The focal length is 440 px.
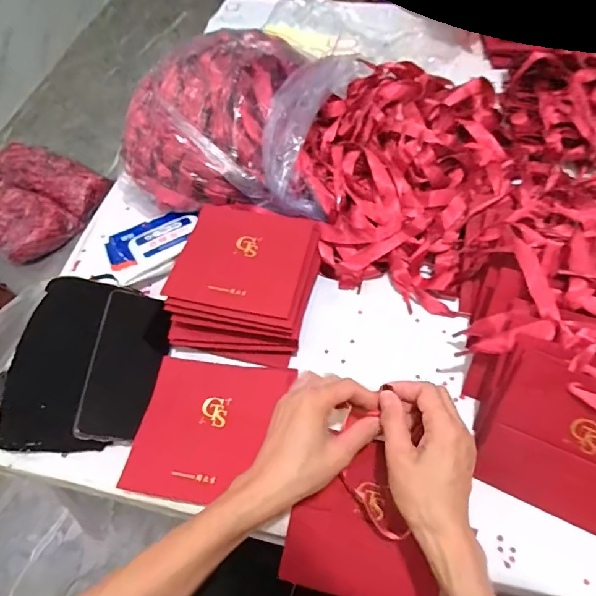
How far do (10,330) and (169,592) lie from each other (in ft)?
1.442

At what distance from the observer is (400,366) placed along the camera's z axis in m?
0.486

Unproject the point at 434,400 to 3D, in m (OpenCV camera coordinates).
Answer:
(0.110, 0.082, 0.352)

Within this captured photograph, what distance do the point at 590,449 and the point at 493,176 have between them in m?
0.345

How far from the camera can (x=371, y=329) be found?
1.671ft

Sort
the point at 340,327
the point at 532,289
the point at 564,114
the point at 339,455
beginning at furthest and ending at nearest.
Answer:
the point at 564,114, the point at 340,327, the point at 532,289, the point at 339,455

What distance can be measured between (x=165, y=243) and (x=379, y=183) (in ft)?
0.935

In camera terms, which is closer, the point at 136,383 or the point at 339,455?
the point at 339,455

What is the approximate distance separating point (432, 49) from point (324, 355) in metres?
0.578

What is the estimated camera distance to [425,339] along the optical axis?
0.498 metres

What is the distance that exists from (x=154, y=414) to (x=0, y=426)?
0.532 ft

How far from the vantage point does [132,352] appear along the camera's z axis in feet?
1.739

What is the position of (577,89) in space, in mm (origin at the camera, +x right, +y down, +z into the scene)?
(384, -287, 601)

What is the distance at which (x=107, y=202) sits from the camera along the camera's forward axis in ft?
2.052

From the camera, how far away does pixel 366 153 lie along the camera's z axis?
1.816 feet

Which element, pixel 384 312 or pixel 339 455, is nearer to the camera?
pixel 339 455

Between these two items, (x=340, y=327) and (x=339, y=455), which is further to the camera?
(x=340, y=327)

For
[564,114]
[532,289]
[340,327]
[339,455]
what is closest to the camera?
[339,455]

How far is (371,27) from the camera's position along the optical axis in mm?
778

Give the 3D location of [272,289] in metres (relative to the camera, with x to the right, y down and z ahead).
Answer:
(-0.027, -0.010, 0.463)

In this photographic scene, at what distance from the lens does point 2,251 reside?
1.483 m

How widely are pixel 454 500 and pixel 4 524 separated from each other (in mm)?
1306

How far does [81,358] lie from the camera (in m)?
0.457
